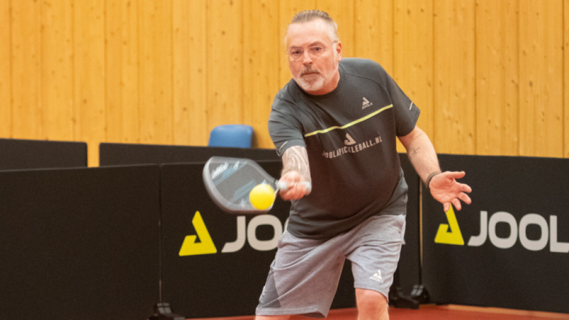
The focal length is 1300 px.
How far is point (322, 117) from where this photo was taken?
6.27m

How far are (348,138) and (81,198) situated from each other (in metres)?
3.92

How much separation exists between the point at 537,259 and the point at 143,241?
321 cm

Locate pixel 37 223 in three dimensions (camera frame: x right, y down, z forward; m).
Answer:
(-1.79, 0.46, 9.39)

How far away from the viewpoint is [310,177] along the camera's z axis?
5.84 meters

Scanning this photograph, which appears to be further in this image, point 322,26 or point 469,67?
point 469,67

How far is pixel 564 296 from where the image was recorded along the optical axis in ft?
34.4

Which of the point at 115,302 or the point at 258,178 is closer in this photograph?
the point at 258,178

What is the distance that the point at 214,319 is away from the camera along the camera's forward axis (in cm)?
1103

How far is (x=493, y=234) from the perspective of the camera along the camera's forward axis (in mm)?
10898

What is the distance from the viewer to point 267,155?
40.1ft

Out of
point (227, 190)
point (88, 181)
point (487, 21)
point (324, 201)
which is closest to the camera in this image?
point (227, 190)

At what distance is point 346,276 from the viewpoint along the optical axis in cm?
1131

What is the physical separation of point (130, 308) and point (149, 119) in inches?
316

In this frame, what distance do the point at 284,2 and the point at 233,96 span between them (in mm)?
1463

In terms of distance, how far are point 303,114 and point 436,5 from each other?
10.2 meters

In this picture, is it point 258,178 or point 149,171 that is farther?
point 149,171

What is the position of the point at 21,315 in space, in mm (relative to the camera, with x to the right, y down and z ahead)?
(-1887, 1116, 9312)

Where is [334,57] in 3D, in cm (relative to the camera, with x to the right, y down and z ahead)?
(24, -50, 625)

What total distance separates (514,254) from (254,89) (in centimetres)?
740

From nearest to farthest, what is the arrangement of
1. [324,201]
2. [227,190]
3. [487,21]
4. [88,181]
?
[227,190]
[324,201]
[88,181]
[487,21]

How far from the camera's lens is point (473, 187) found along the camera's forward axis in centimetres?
1118

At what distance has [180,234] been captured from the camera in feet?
34.4
